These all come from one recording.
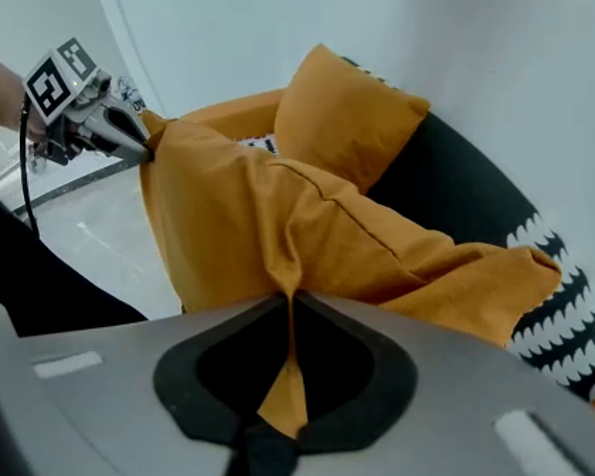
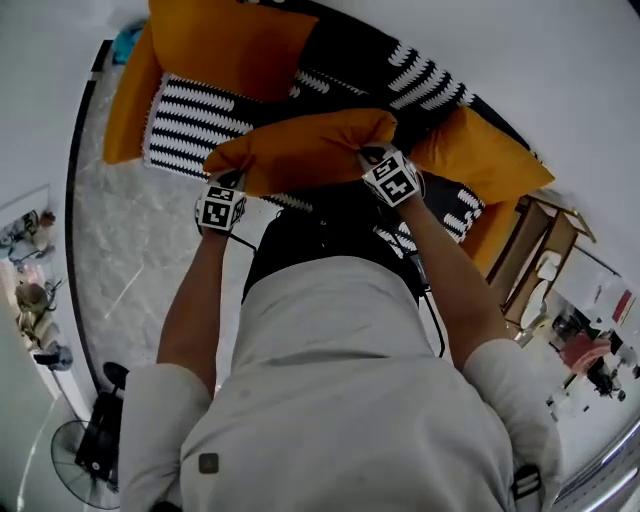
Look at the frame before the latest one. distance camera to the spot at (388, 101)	31 centimetres
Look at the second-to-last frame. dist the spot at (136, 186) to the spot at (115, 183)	27 centimetres
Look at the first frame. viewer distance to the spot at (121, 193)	130 centimetres
